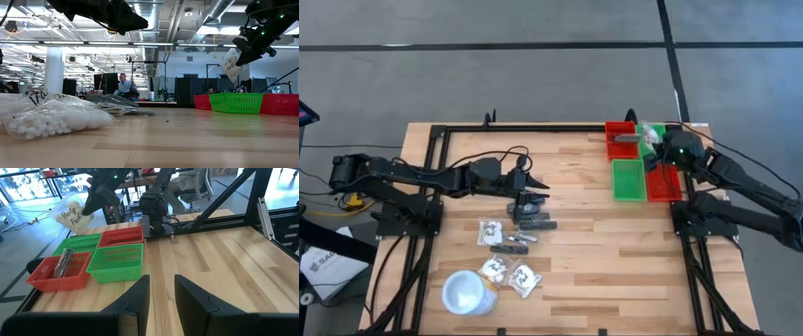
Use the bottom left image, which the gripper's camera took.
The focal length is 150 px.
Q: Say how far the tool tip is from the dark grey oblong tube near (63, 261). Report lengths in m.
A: 0.444 m.
